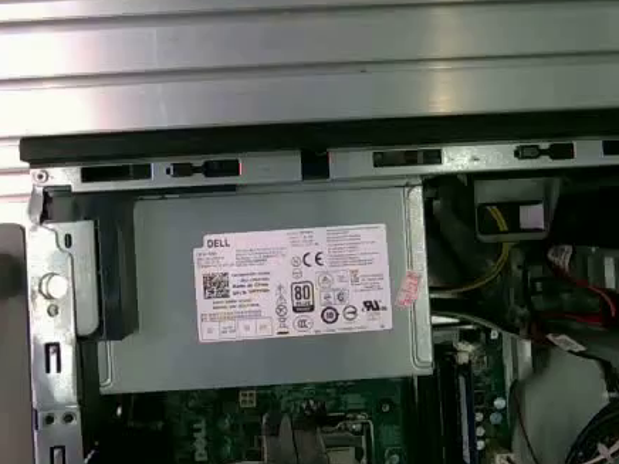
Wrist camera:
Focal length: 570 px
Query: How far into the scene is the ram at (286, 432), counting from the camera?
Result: 15.7 cm
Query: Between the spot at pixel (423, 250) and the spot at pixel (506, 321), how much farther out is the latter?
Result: 14.6 cm
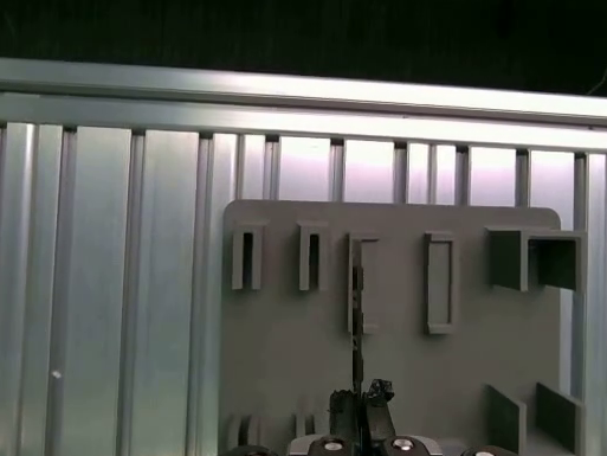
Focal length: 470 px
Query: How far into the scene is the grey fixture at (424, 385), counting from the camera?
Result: 28.1 cm
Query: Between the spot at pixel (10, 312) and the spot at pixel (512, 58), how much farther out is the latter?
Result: 85.1 cm
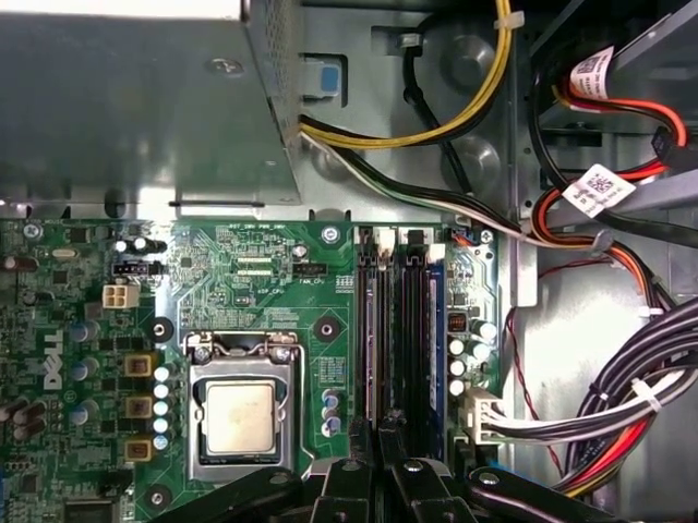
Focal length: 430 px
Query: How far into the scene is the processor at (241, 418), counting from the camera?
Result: 18.9 cm
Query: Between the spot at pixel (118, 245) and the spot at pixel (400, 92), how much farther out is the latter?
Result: 3.1 cm
